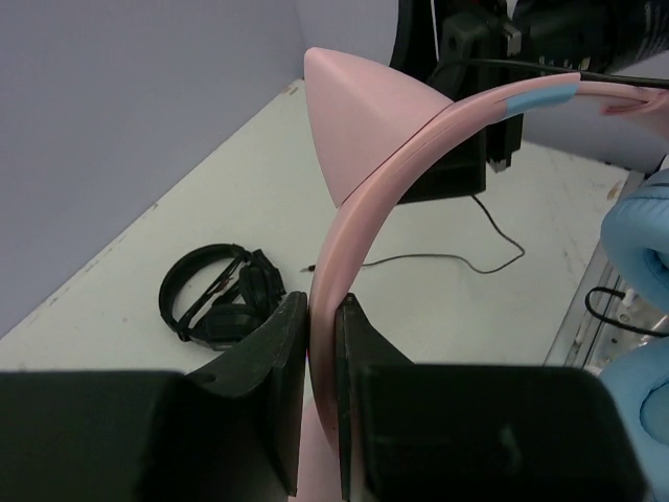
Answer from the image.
With point x=639, y=340 as zero, what's the depth of point x=47, y=117 (mm)?
Answer:
103 mm.
Which is nearest the camera out of point x=245, y=23 and point x=35, y=47?
Answer:
Point x=35, y=47.
Tell me the depth offset from point x=642, y=96 to point x=168, y=349. In mm, please.
Answer:
453 mm.
Point x=299, y=274 is how far from the camera (mm)?
Answer:
626 mm.
